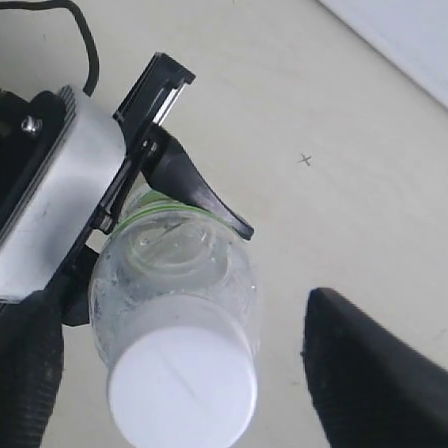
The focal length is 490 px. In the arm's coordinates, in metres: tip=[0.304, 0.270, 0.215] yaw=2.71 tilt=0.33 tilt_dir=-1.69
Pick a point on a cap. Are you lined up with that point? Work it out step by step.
Cap: at (181, 382)
Spot straight below the gripper: (189, 309)
Error right in the picture ~ -0.001 m
Error up in the picture ~ -0.017 m
Picture right, in the arm's axes = (cos(yaw), sin(yaw)) = (cos(2.71), sin(2.71)) = (-0.908, 0.418)
Picture up, in the arm's axes = (-sin(yaw), cos(yaw)) = (-0.418, -0.908)
Move = error right * picture right + error up * picture up = -0.001 * (-0.908, 0.418) + (-0.017) * (-0.418, -0.908) = (0.008, 0.015) m
New position = tip + move = (0.304, 0.270) + (0.008, 0.015) = (0.312, 0.285) m
Distance to move = sqrt(0.008**2 + 0.015**2) = 0.017 m
Lined up (within 0.02 m)? 0.017 < 0.02, so yes
